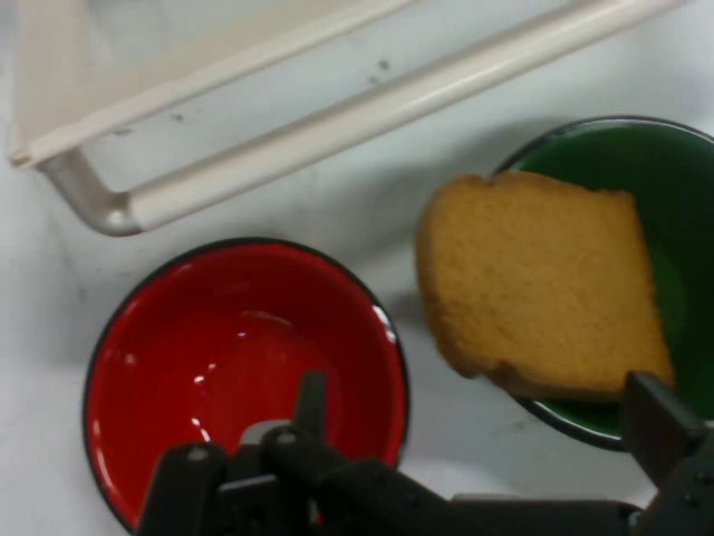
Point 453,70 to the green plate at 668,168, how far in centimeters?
Roughly 13.0cm.
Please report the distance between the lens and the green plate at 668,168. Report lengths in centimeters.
The camera is 33.9cm from the green plate at 668,168.
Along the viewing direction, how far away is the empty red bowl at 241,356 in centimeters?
Depth: 37.7cm.
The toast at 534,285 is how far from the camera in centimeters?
Looks like 30.6cm.
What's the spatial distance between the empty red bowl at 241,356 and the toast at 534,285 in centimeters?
16.7cm or so.
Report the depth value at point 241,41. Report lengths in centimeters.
26.3cm, roughly.
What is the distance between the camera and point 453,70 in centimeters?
Close to 28.7cm.
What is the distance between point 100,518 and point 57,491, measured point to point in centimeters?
Approximately 3.0cm.
